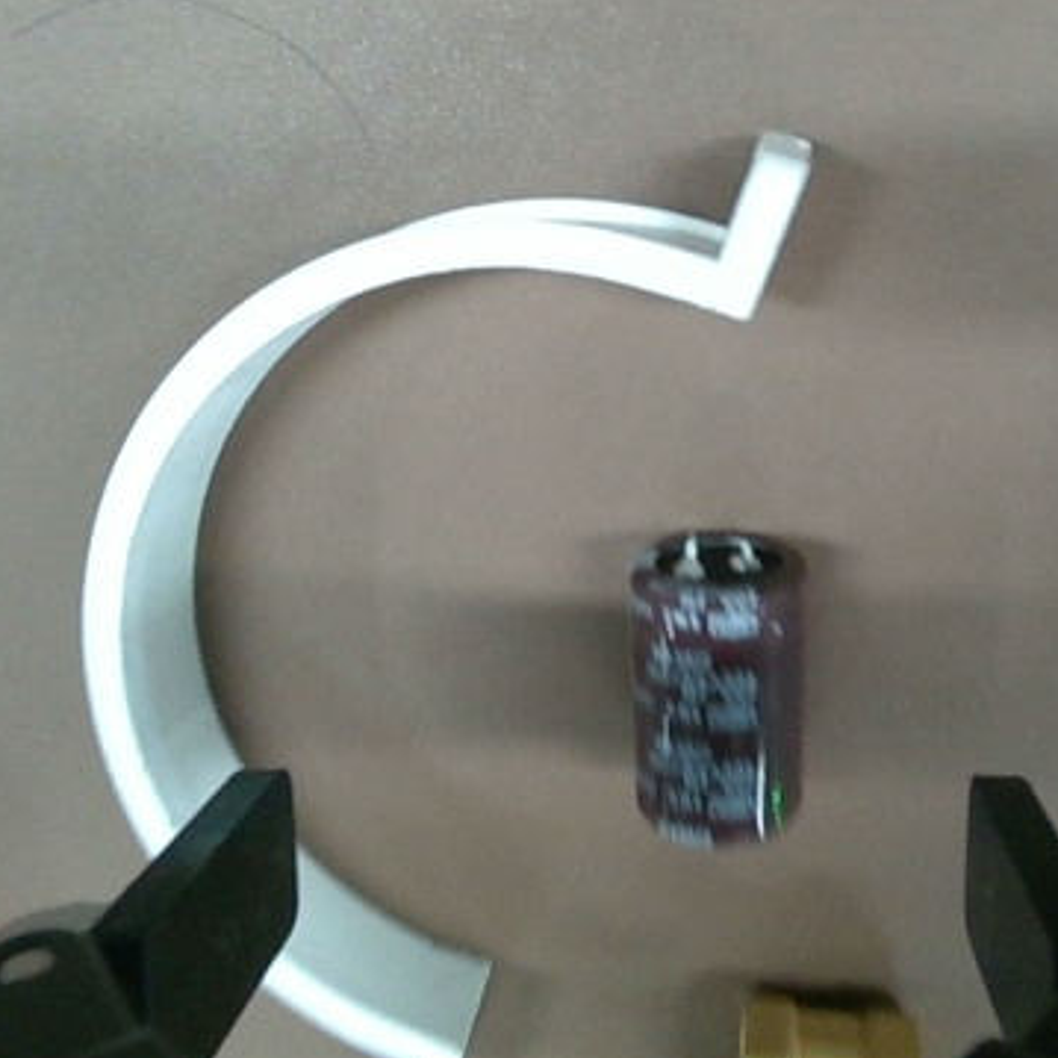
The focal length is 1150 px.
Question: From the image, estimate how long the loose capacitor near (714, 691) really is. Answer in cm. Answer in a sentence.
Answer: I'd guess 5.3 centimeters.

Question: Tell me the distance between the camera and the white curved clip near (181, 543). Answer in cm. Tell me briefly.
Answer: Approximately 21.0 centimeters.

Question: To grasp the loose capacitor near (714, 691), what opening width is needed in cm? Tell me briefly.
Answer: Close to 2.8 centimeters.

